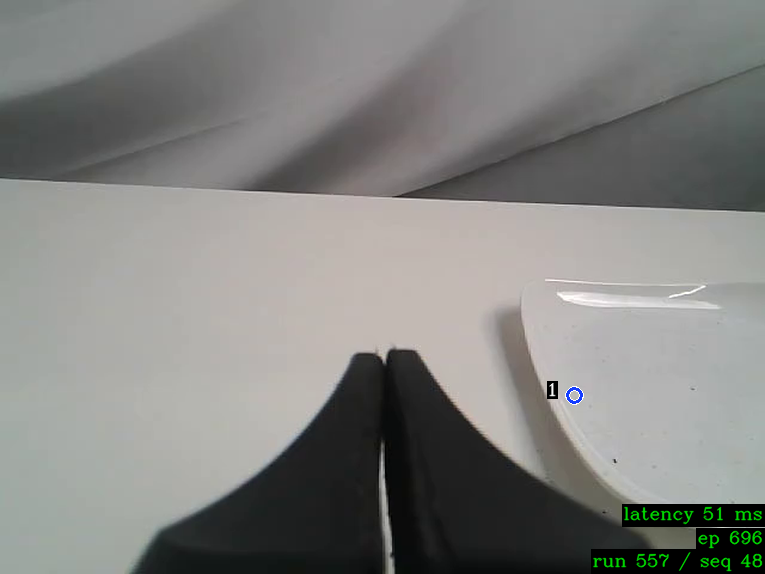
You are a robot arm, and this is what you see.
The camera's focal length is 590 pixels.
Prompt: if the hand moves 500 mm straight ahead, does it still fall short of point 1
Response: no

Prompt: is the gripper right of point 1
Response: no

